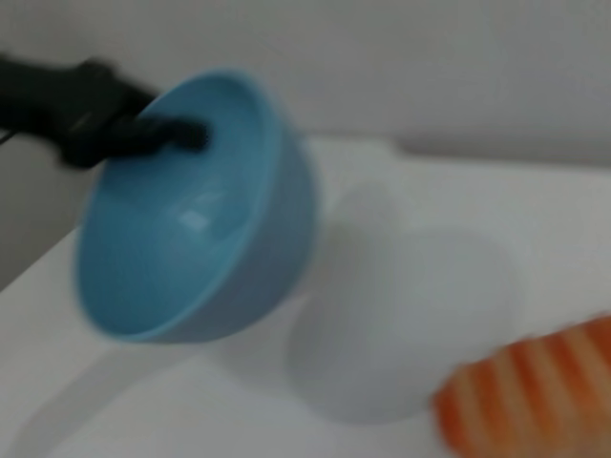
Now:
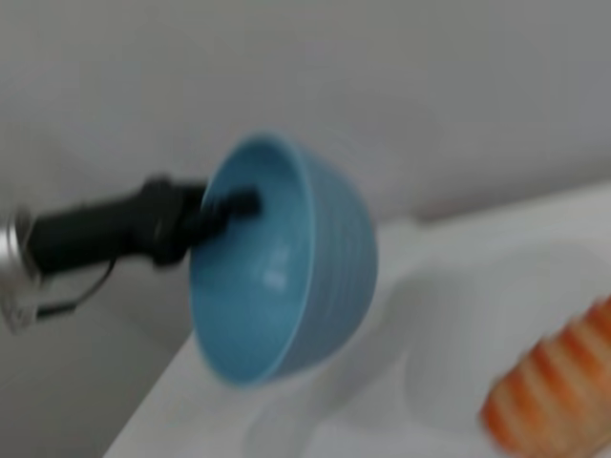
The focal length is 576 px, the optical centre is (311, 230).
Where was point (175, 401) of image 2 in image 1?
[68, 274]
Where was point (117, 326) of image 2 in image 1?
[22, 169]
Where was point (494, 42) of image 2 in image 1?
out of view
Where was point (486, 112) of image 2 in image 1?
[495, 66]
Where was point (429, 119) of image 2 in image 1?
[430, 54]
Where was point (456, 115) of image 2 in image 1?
[461, 60]
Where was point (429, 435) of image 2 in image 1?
[337, 403]
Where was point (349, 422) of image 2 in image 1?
[254, 360]
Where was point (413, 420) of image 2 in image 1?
[324, 381]
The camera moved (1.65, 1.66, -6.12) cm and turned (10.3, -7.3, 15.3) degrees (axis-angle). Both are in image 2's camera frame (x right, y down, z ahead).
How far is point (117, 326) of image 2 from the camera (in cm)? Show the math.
Match in image 1: (22, 169)
Lens distortion: small
With the camera's turn undone = (22, 169) rotated by (-10.3, 7.3, -15.3) degrees = (114, 338)
Shift in y = 338 - 326 = 12 px
Pixels from centre = 338 - 230 = 108 px
Depth = (focal length × move down - pixels from centre × move ahead) / shift = (576 × 1.66 - 108 × (-6.12)) / 12 = (956.16 - (-660.96)) / 12 = 1617.12 / 12 = 134.8 cm
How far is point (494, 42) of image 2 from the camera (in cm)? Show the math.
Match in image 1: out of view, so can't triangulate
Depth by eye ≈ 44.1 cm
